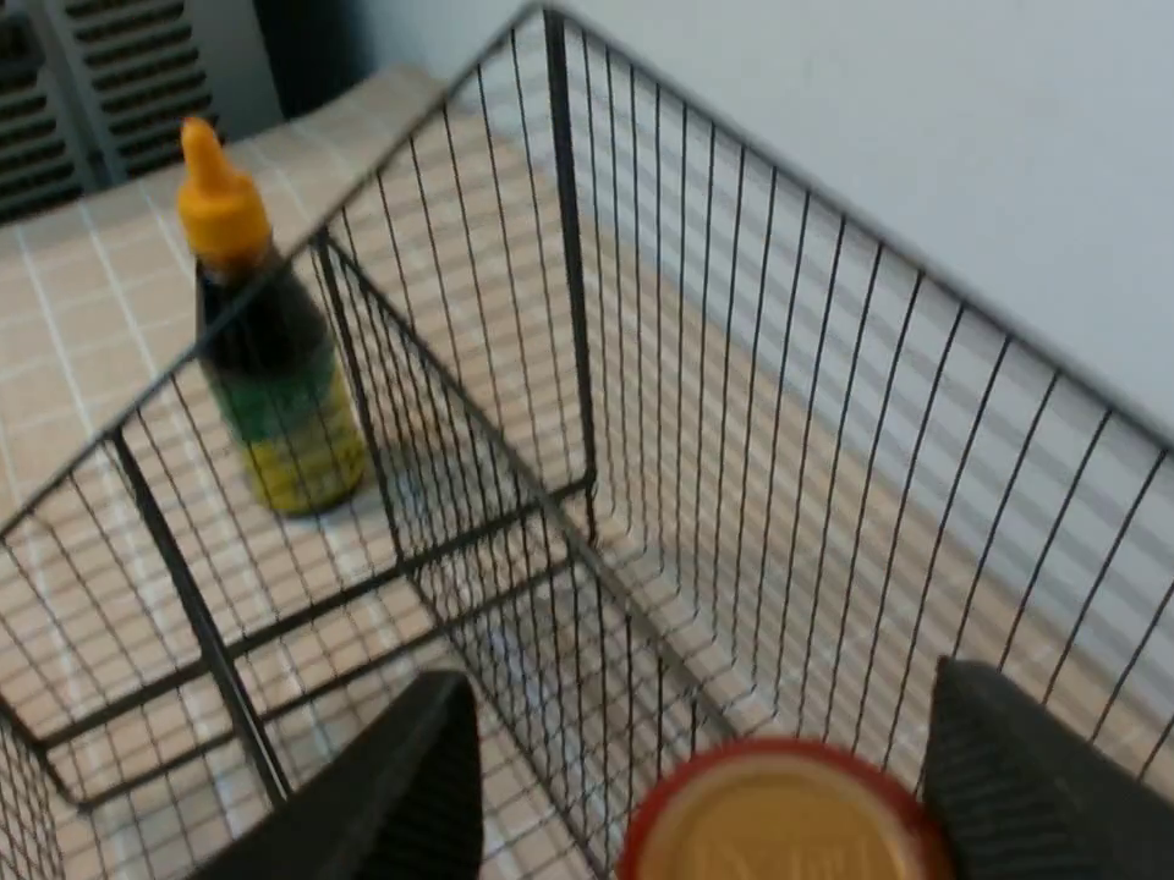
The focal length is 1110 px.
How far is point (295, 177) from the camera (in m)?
0.827
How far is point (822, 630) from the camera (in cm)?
49.8
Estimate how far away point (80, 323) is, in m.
0.689
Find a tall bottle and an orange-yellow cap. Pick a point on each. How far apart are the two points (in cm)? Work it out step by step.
Tall bottle: pixel (270, 364), depth ≈ 48.3 cm
Orange-yellow cap: pixel (221, 212), depth ≈ 44.7 cm
Gap in the image plane ≈ 5.9 cm
Depth gap = 48.3 − 44.7 = 3.6 cm
Total distance = √(gap in the image plane² + depth gap²) = √(5.9² + 3.6²) = 6.9 cm
